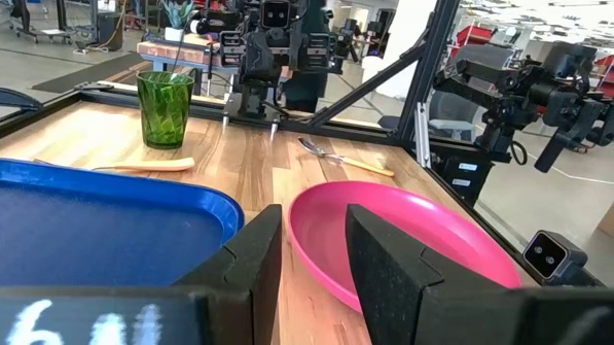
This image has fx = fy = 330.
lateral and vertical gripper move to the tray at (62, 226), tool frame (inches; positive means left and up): 9.6, -4.8
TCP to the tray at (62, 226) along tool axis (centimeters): 20.1
